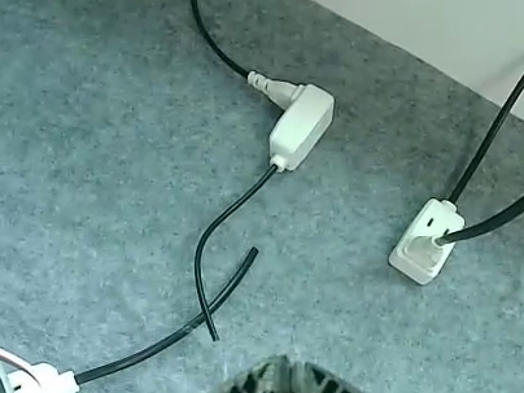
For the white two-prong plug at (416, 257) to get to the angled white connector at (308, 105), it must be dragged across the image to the left.
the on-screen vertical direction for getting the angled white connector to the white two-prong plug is down
